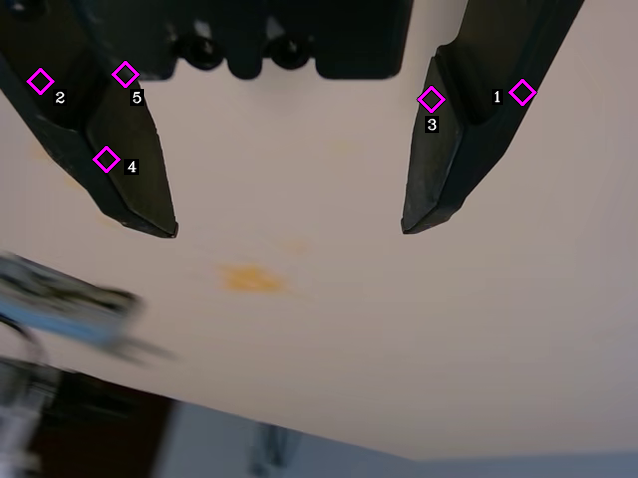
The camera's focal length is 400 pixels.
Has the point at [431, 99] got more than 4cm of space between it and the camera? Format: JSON {"result": true}
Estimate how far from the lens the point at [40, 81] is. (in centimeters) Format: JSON {"result_cm": 6.9}
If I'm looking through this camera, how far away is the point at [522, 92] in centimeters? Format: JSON {"result_cm": 7.0}
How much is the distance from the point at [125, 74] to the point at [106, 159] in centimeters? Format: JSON {"result_cm": 3.0}
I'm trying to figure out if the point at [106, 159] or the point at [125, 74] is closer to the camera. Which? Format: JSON {"result": "point at [125, 74]"}
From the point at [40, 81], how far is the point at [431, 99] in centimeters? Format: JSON {"result_cm": 8.0}
